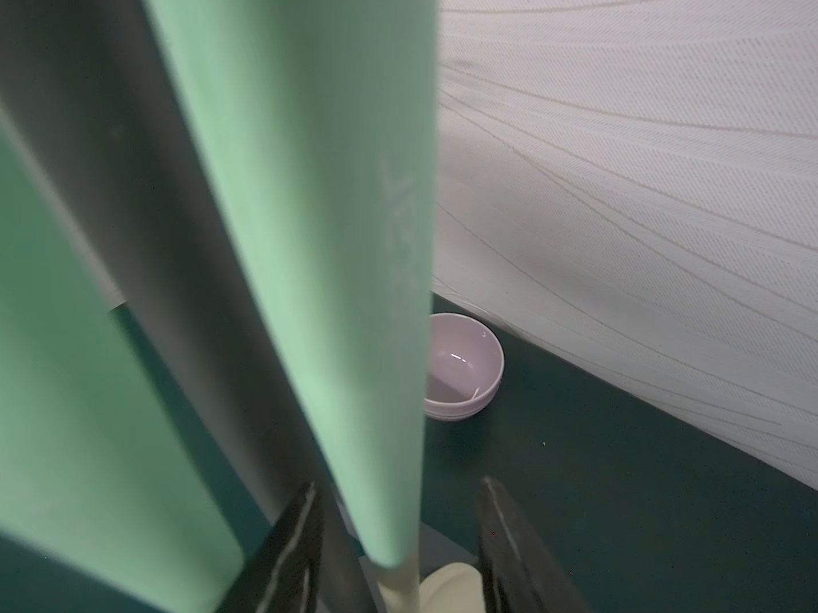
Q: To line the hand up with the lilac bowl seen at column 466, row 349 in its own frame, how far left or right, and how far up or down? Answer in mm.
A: right: 86 mm, down: 180 mm
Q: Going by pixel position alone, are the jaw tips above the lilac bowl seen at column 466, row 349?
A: no
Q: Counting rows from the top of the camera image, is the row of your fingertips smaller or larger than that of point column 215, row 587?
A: smaller
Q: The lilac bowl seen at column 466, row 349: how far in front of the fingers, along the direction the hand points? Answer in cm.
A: 31.6 cm
